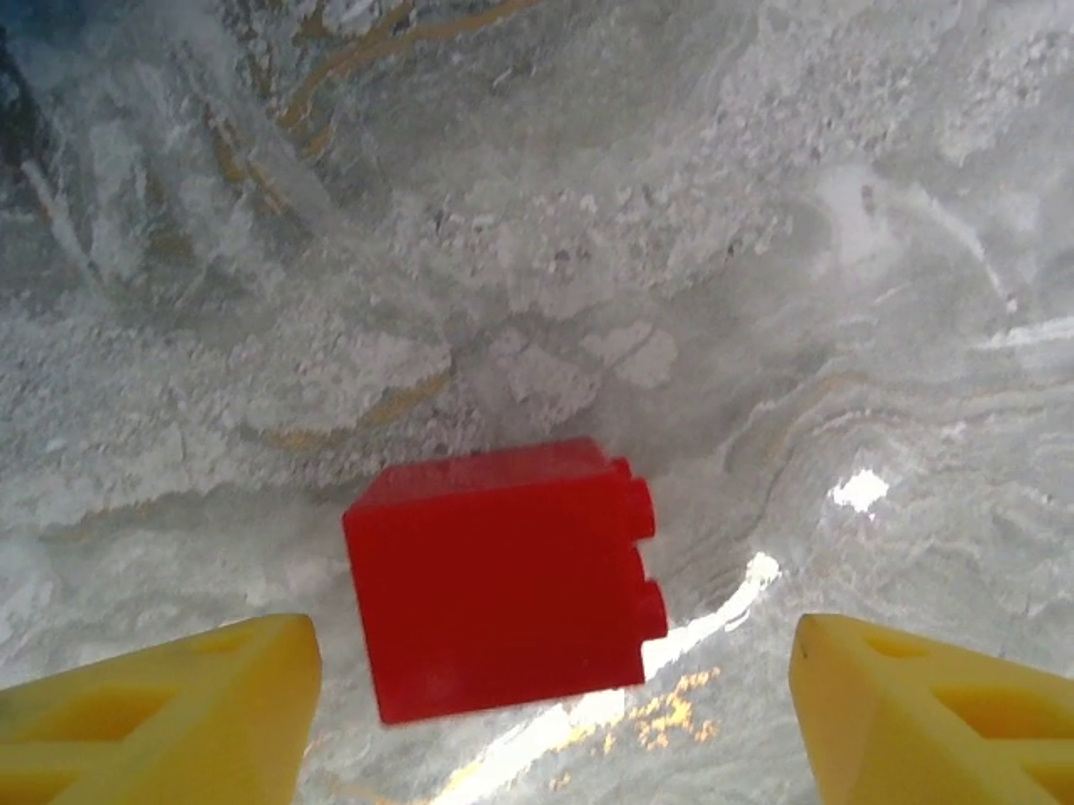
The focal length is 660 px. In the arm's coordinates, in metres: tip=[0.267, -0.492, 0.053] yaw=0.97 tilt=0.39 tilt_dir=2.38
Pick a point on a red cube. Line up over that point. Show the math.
Red cube: pixel (505, 591)
Spot straight below the gripper: (554, 651)
Error right in the picture ≈ -0.007 m
Error up in the picture ≈ 0.010 m
Picture right, in the arm's axes = (cos(yaw), sin(yaw)) = (cos(0.97), sin(0.97)) = (0.565, 0.825)
Picture up, in the arm's axes = (-sin(yaw), cos(yaw)) = (-0.825, 0.565)
Move = error right × picture right + error up × picture up = -0.007 × (0.565, 0.825) + 0.010 × (-0.825, 0.565) = (-0.012, 0.000) m
New position = tip + move = (0.267, -0.492) + (-0.012, 0.000) = (0.255, -0.492) m
Length of the move = √((-0.012)² + 0.000²) = 0.012 m
Lined up already (within 0.02 m)? 0.012 < 0.02, so yes
